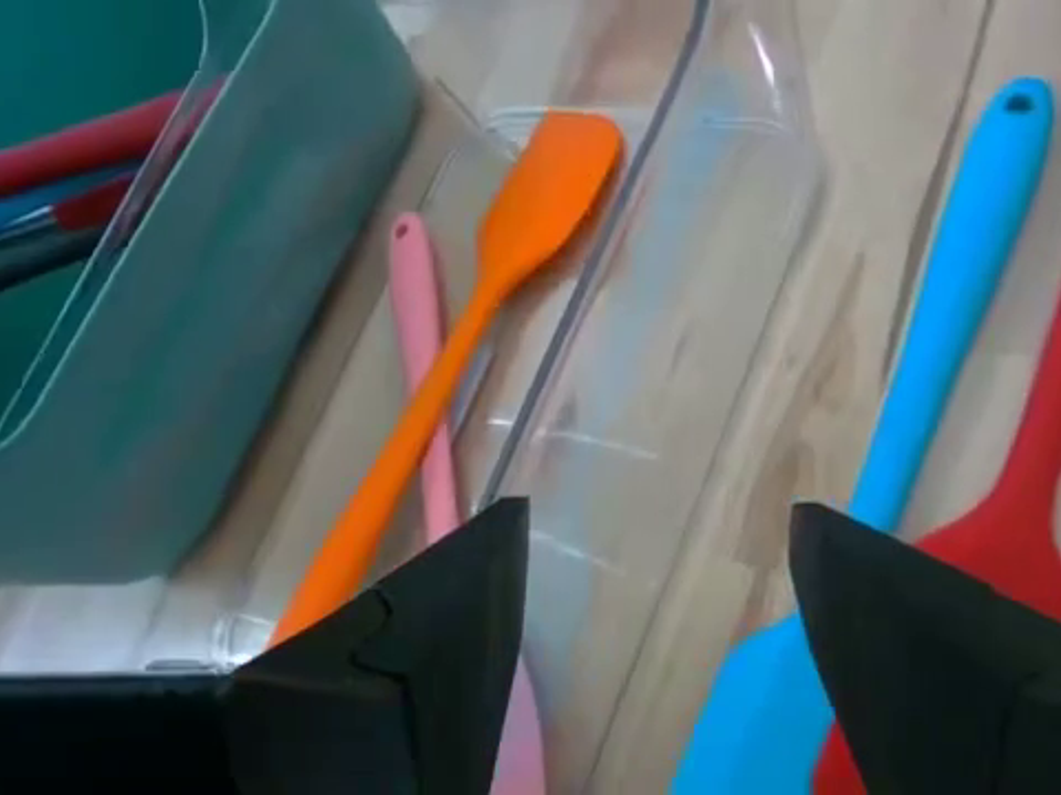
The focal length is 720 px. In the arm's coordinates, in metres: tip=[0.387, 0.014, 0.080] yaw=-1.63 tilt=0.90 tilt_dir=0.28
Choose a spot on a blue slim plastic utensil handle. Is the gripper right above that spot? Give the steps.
Blue slim plastic utensil handle: pixel (768, 714)
Where the gripper would land: (760, 615)
Offset right in the picture ≈ 0.000 m
Offset up in the picture ≈ -0.022 m
Picture right, in the arm's axes = (cos(yaw), sin(yaw)) = (cos(-1.63), sin(-1.63)) = (-0.059, -0.998)
Picture up, in the arm's axes = (-sin(yaw), cos(yaw)) = (0.998, -0.059)
Move = offset right · picture right + offset up · picture up = 0.000 · (-0.059, -0.998) + (-0.022) · (0.998, -0.059) = (-0.022, 0.001) m
New position = tip + move = (0.387, 0.014) + (-0.022, 0.001) = (0.365, 0.015) m
Length of the move = √((-0.022)² + 0.001²) = 0.022 m
Lined up (within 0.02 m)? 0.022 ≥ 0.02, so no
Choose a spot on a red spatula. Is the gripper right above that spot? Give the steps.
Red spatula: pixel (998, 542)
Where the gripper would land: (760, 615)
Offset right in the picture ≈ 0.052 m
Offset up in the picture ≈ 0.010 m
Picture right, in the arm's axes = (cos(yaw), sin(yaw)) = (cos(-1.63), sin(-1.63)) = (-0.059, -0.998)
Picture up, in the arm's axes = (-sin(yaw), cos(yaw)) = (0.998, -0.059)
Move = offset right · picture right + offset up · picture up = 0.052 · (-0.059, -0.998) + 0.010 · (0.998, -0.059) = (0.007, -0.052) m
New position = tip + move = (0.387, 0.014) + (0.007, -0.052) = (0.394, -0.038) m
Length of the move = √(0.007² + (-0.052)²) = 0.052 m
Lined up (within 0.02 m)? 0.052 ≥ 0.02, so no
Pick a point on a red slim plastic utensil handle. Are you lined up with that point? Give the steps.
Red slim plastic utensil handle: pixel (113, 140)
Where the gripper would land: (760, 615)
Offset right in the picture ≈ -0.191 m
Offset up in the picture ≈ 0.164 m
Picture right, in the arm's axes = (cos(yaw), sin(yaw)) = (cos(-1.63), sin(-1.63)) = (-0.059, -0.998)
Picture up, in the arm's axes = (-sin(yaw), cos(yaw)) = (0.998, -0.059)
Move = offset right · picture right + offset up · picture up = -0.191 · (-0.059, -0.998) + 0.164 · (0.998, -0.059) = (0.175, 0.181) m
New position = tip + move = (0.387, 0.014) + (0.175, 0.181) = (0.562, 0.195) m
Length of the move = √(0.175² + 0.181²) = 0.252 m
Lined up (within 0.02 m)? 0.252 ≥ 0.02, so no
